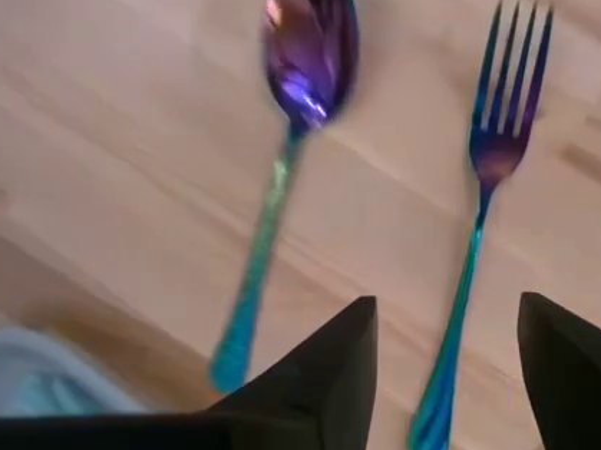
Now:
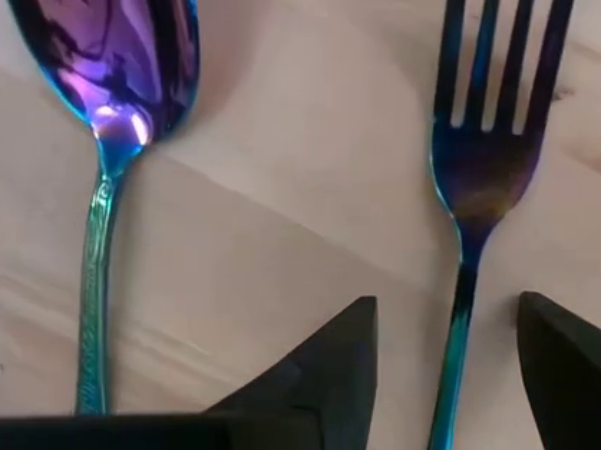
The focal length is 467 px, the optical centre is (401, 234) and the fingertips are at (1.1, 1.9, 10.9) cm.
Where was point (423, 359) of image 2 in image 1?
[451, 258]
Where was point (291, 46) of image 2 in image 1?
[402, 84]
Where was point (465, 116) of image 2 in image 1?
[488, 125]
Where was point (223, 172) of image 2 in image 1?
[357, 147]
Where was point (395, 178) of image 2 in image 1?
[449, 156]
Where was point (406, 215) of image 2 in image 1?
[453, 176]
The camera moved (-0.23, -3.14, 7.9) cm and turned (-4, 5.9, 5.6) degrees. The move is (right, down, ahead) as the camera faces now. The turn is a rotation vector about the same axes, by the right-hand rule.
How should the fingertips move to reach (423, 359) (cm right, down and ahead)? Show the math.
Same point in image 1: (451, 258)
Lens distortion: small
Without the rotation = (451, 258) rotated by (4, -5.9, -5.6) degrees = (403, 223)
Disparity in y = 223 - 359 = -136 px
Pixels from centre = 223 - 234 = -11 px
Depth = (focal length * move down - pixels from centre * move ahead) / disparity = (467 * (-3.14) - (-11) * 7.9) / (-136) = (-1466.38 - (-86.9)) / (-136) = -1379.48 / (-136) = 10.1 cm
Right of the camera = (x - centre x) * depth / focal length = (423 - 401) * 10.1 / 467 = 0.5 cm
Down from the camera = (y - centre y) * depth / focal length = (359 - 234) * 10.1 / 467 = 2.7 cm
Offset = (right, down, depth) - fingertips = (0.5, 2.7, 10.1) - (1.1, 1.9, 10.9) = (-0.6, 0.8, -0.8) cm
Between the fingers? yes
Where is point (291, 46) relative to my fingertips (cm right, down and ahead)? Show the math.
Same point in image 1: (402, 84)
Lens distortion: small
Without the rotation = (402, 84) rotated by (4, -5.9, -5.6) degrees = (336, 49)
Disparity in x = 336 - 291 = 45 px
Pixels from centre = 336 - 401 = -65 px
Depth = (focal length * move right - pixels from centre * move ahead) / disparity = (467 * (-0.23) - (-65) * 7.9) / 45 = (-107.41 - (-513.5)) / 45 = 406.09 / 45 = 9.0 cm
Right of the camera = (x - centre x) * depth / focal length = (291 - 401) * 9.0 / 467 = -2.1 cm
Down from the camera = (y - centre y) * depth / focal length = (46 - 234) * 9.0 / 467 = -3.6 cm
Offset = (right, down, depth) - fingertips = (-2.1, -3.6, 9.0) - (1.1, 1.9, 10.9) = (-3.2, -5.5, -1.9) cm
Between the fingers? no
